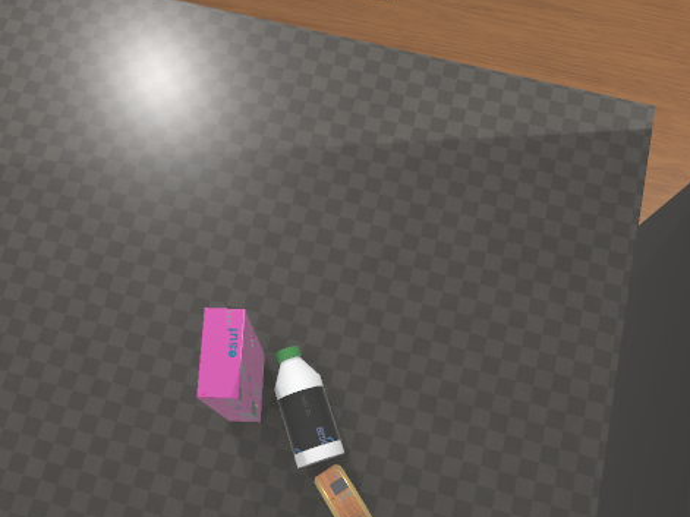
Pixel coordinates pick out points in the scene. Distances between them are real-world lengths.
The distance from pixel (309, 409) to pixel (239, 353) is 21.3 centimeters.
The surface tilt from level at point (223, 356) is 0°.
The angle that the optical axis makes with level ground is 73°.
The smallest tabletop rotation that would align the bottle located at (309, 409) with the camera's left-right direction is 72°.
